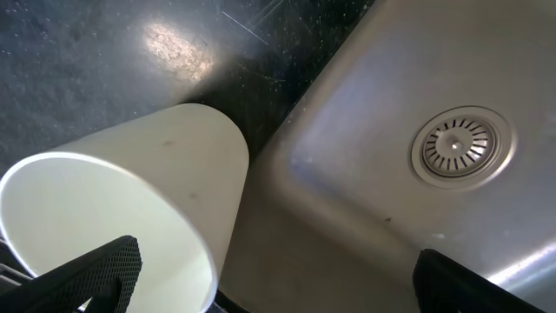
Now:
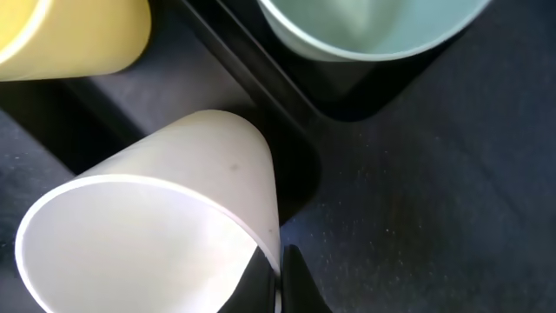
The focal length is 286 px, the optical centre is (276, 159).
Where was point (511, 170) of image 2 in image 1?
out of view
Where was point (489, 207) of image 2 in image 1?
out of view
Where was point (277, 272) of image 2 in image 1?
on the gripper
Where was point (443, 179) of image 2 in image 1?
out of view
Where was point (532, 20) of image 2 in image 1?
out of view
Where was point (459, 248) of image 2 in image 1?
out of view
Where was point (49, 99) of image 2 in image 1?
out of view
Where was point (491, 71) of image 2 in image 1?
out of view
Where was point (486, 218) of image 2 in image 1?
out of view
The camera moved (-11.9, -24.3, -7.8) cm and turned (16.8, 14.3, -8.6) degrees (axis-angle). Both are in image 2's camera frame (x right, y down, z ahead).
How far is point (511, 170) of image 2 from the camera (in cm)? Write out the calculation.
In image 1: out of view, so can't triangulate
Estimated depth: about 17.3 cm
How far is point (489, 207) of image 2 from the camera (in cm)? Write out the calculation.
In image 1: out of view, so can't triangulate
Estimated depth: about 17.8 cm
